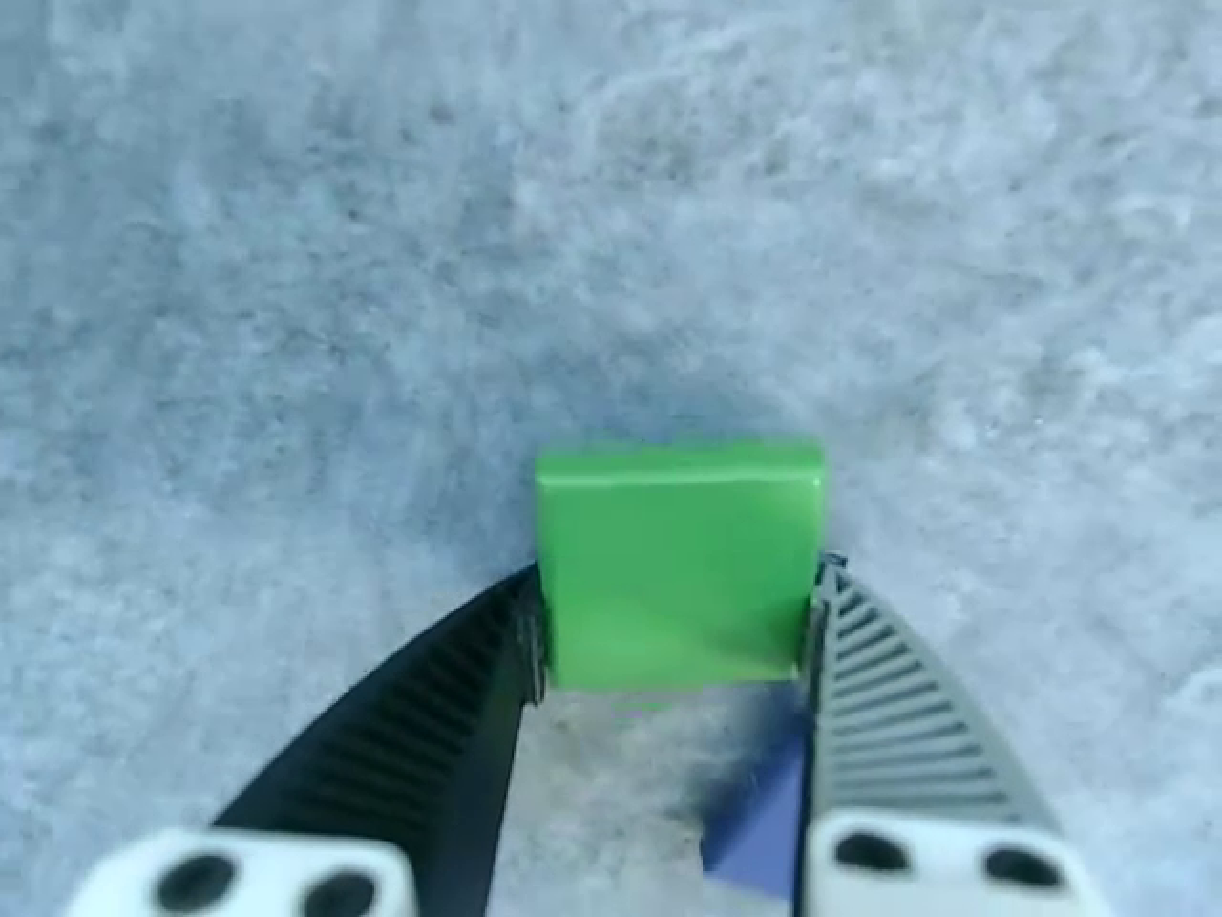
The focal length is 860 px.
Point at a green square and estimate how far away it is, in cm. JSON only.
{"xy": [676, 553], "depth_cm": 11.0}
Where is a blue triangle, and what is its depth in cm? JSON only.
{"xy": [749, 849], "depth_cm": 14.0}
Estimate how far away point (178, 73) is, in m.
0.092
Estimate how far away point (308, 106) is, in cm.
9.3
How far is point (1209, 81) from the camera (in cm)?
9.1
